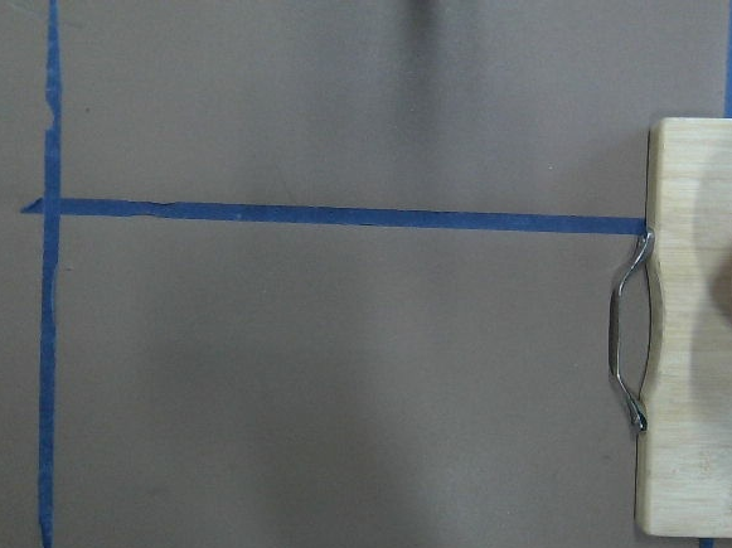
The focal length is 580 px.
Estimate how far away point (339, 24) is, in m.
0.34
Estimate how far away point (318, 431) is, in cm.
35.3
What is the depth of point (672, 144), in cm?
32.7
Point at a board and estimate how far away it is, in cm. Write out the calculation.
Position in the image: (720, 444)
Edge pixels: (718, 120), (718, 536)
Apparent size = 536 − 120 = 416 px
True size ≈ 23.7 cm
Depth = focal length × true size / apparent size = 580 × 23.7 / 416 = 33.0 cm
